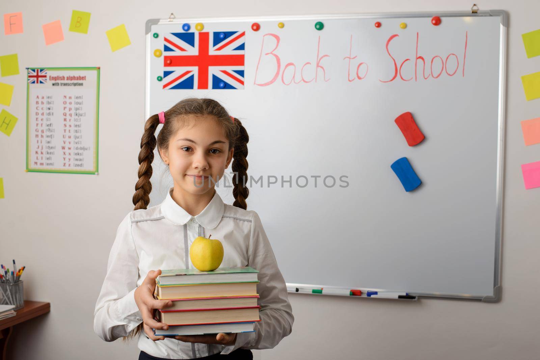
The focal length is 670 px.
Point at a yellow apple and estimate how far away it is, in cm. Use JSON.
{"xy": [206, 253], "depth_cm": 143.5}
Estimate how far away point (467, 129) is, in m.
2.193
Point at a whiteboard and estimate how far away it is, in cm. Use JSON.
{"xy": [367, 145], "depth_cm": 225.0}
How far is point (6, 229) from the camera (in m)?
2.520
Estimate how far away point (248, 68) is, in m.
2.315
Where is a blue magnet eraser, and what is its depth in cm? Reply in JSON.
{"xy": [406, 173], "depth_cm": 221.7}
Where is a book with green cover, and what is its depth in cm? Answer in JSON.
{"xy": [207, 276], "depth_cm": 141.1}
